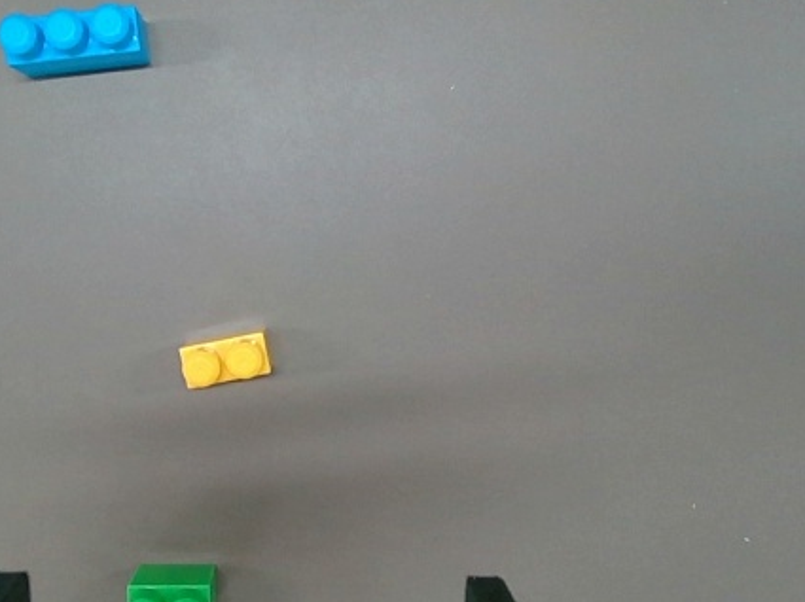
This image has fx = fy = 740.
Going sideways from the left border of the picture to the yellow block @ <235, 358>, would the path cross the blue three-stud brick @ <61, 42>'s horizontal position?
[A] no
[B] yes
Answer:
B
From which side of the photo should a sideways-moving cover start so that the blue three-stud brick @ <61, 42> stays visible longer than the yellow block @ <235, 358>, left or right?
[A] left
[B] right
Answer:
B
As seen from the camera, a string stretched from the green two-stud brick @ <175, 595> to the gripper would run in which direction, right or left?
[A] right
[B] left
Answer:
A
